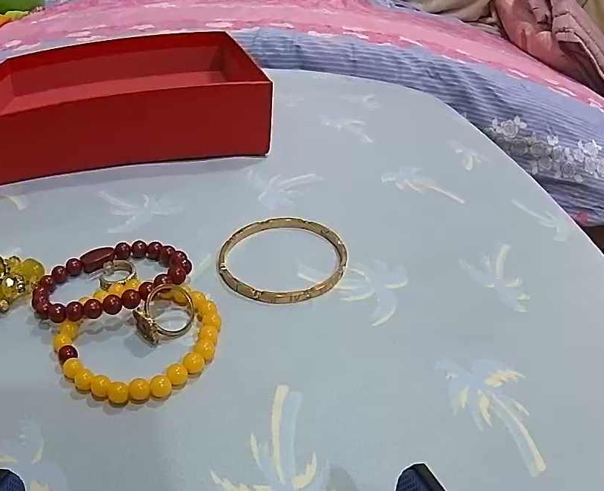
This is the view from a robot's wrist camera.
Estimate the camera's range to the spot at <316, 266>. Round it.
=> 21 cm
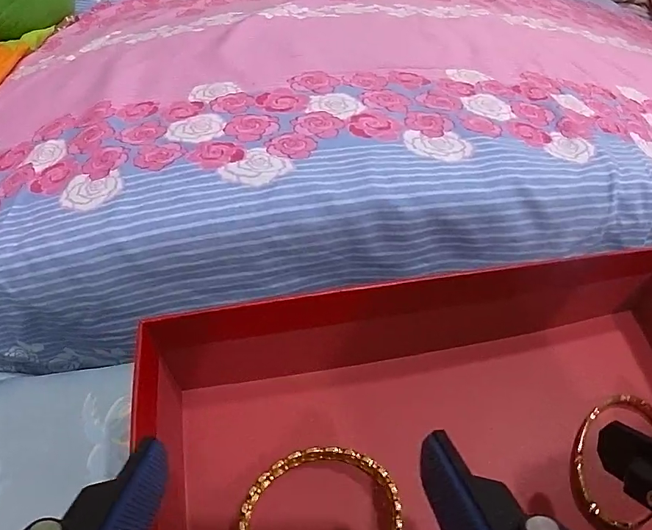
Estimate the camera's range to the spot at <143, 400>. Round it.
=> 13 cm
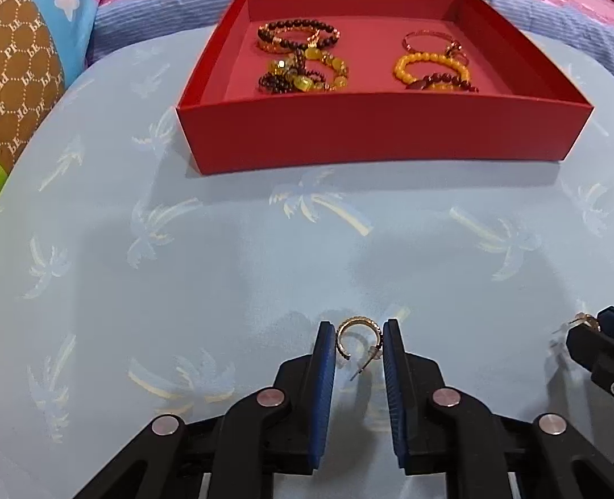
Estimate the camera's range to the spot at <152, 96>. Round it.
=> 25 cm
